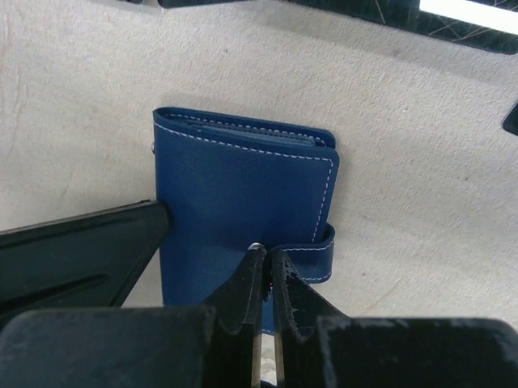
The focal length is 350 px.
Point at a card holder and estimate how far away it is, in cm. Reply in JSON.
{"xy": [246, 170], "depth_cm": 14.0}
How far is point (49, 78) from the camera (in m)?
0.152
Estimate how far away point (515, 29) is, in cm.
9.1
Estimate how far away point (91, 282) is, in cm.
12.8
